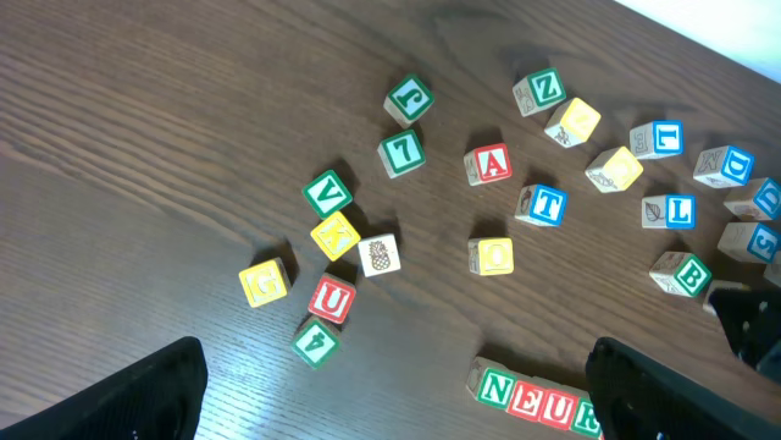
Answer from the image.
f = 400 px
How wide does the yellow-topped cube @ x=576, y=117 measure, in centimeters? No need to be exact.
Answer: 4
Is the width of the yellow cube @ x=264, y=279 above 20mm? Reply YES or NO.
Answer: YES
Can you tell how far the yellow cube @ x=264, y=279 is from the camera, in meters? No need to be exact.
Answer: 0.31
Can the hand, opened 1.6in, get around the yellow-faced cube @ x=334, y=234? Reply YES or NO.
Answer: YES
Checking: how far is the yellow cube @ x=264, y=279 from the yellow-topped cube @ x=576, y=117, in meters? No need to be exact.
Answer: 0.30
